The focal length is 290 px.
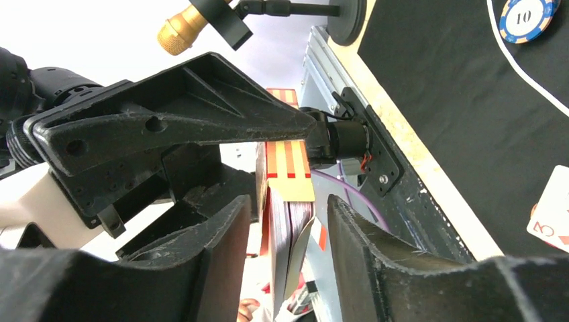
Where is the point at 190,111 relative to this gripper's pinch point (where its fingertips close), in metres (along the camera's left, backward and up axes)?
(0.051, -0.008, 0.055)

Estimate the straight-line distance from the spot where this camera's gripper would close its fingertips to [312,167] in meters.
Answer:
0.29

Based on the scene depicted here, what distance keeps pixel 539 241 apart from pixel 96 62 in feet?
2.35

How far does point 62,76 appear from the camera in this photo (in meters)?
0.20

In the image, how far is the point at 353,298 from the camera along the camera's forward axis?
0.321ft

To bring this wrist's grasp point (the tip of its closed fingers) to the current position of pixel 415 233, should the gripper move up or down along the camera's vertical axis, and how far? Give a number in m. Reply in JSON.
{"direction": "down", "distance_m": 0.069}

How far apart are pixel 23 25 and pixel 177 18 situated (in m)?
0.28

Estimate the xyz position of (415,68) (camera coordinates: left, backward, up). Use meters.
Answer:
(-0.160, -0.372, 0.124)

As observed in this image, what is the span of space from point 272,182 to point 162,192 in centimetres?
11.1

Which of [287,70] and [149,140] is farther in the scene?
[287,70]

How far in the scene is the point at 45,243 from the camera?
0.15m

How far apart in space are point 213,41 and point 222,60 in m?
0.47

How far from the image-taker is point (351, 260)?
100 mm

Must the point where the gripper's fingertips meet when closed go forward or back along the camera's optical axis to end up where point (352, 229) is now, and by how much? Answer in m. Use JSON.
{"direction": "back", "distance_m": 0.049}

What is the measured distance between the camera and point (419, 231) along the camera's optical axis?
394 mm

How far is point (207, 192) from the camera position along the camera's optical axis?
0.21 meters

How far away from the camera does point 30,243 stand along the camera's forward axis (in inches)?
5.62

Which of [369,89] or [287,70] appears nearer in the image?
[369,89]

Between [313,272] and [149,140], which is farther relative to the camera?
[313,272]

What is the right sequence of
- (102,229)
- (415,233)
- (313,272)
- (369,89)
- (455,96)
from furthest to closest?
(313,272) > (369,89) > (415,233) > (455,96) > (102,229)

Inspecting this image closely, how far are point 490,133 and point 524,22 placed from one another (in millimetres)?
100

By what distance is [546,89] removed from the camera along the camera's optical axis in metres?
0.24

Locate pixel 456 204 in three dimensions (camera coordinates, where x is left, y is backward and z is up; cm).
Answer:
(-19.3, -33.5, -4.6)

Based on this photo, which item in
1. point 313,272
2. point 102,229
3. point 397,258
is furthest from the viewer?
point 313,272

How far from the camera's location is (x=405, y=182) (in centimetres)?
41.2

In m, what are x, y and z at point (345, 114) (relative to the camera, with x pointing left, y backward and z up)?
(-0.099, -0.517, 0.090)

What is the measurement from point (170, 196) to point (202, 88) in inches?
3.55
